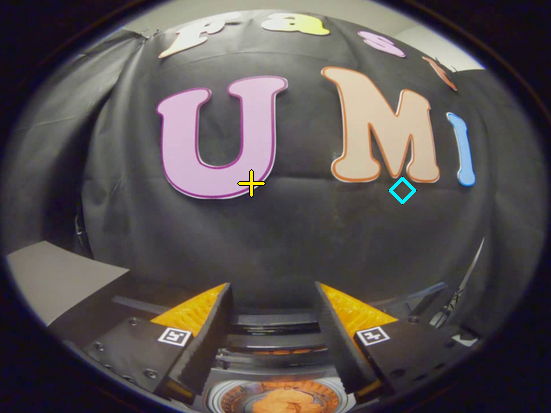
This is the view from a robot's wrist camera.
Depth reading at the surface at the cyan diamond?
around 13.7 inches
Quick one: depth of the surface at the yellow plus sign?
around 13.9 inches
